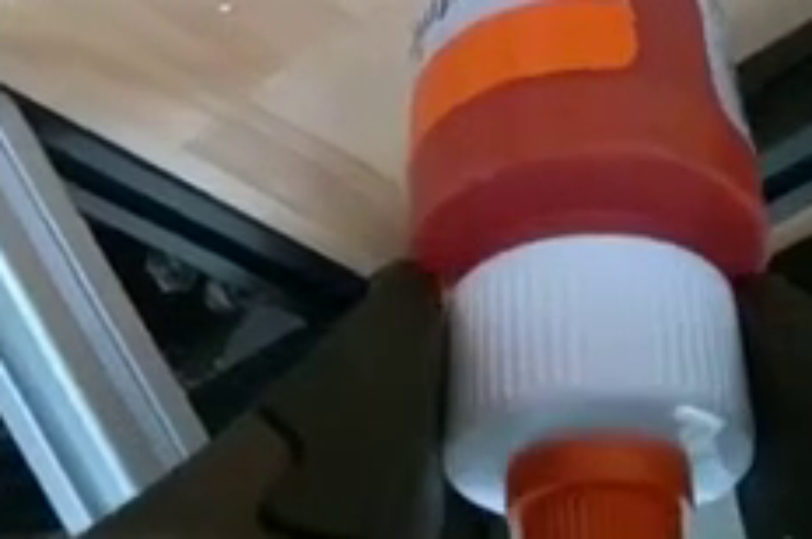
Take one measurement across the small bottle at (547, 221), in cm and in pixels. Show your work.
True size ≈ 3.1 cm
Opposite edges: (413, 230), (762, 208)
Size in the image = √((762 - 413)² + (230 - 208)²) = 350 px
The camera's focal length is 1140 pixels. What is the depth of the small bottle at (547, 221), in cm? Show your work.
Depth = focal length · true size / size in the image = 1140 · 3.1 / 350 = 10.1 cm
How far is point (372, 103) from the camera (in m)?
0.21
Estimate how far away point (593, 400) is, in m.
0.09
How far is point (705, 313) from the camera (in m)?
0.09
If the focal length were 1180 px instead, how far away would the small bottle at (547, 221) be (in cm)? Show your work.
Depth = focal length · true size / size in the image = 1180 · 3.1 / 350 = 10.5 cm
